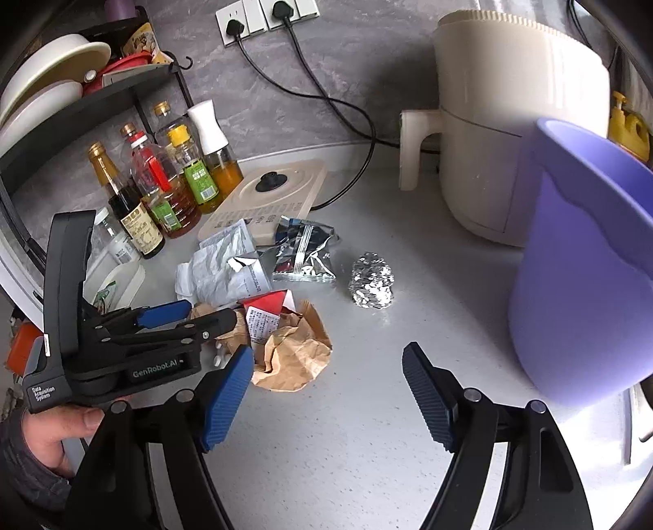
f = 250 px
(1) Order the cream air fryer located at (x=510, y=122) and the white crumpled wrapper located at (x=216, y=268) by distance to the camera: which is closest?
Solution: cream air fryer
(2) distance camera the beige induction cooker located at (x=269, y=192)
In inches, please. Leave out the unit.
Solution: 14.8
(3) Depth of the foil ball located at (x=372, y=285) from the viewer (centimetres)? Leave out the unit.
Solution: 20.2
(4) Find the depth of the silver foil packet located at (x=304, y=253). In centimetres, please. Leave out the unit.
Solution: 24.9
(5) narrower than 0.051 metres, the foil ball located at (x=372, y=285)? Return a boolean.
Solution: True
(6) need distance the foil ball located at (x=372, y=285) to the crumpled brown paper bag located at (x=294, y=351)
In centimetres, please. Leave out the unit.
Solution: 8.1
